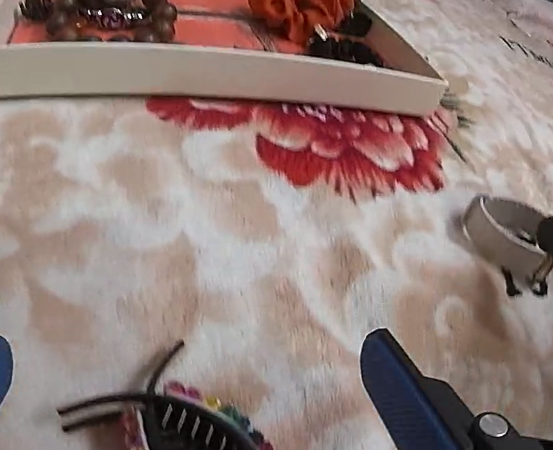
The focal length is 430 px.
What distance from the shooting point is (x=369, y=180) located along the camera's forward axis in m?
0.251

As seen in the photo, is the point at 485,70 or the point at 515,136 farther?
the point at 485,70

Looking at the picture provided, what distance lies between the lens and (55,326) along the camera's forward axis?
0.139 metres

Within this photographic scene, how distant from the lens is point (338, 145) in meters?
0.266

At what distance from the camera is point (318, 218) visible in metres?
0.217

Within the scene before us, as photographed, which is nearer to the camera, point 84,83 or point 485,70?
point 84,83

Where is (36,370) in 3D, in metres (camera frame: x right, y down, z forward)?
(-0.081, 0.052, 0.125)

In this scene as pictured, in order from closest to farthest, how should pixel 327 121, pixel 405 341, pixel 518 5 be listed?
pixel 405 341 → pixel 327 121 → pixel 518 5

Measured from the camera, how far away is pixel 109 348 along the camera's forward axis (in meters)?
0.142

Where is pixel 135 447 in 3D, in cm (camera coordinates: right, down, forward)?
(-3.7, 6.5, 10.6)

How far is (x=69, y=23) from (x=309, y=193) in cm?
20.2

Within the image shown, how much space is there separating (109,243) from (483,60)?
0.507m

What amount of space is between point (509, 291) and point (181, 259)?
18.7 centimetres

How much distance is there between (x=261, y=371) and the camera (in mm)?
154

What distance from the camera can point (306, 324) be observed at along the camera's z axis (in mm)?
173

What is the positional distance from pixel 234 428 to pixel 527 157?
359 mm

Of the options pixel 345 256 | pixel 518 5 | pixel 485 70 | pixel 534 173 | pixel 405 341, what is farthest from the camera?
pixel 518 5

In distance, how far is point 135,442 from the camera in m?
0.107

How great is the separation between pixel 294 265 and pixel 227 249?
0.031 metres

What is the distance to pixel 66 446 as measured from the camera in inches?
4.37

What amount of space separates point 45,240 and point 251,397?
108 millimetres

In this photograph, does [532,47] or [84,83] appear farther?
[532,47]

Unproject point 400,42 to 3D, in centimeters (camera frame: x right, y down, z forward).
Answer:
(11.9, -16.0, 35.0)
